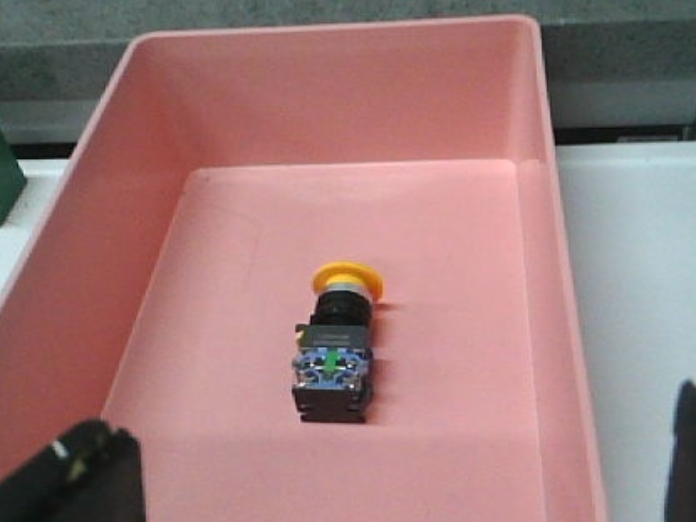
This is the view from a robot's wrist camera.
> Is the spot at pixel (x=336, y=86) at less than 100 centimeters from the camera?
yes
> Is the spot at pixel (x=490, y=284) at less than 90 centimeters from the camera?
yes
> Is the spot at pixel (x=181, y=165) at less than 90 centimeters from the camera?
yes
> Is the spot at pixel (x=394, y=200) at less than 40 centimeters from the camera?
no
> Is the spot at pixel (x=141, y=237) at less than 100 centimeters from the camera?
yes
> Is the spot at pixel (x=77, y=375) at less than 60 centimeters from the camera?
yes
